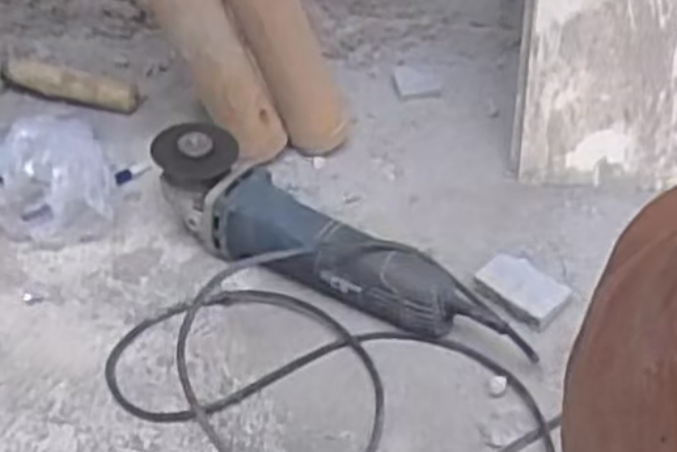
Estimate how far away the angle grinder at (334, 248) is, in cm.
77.7
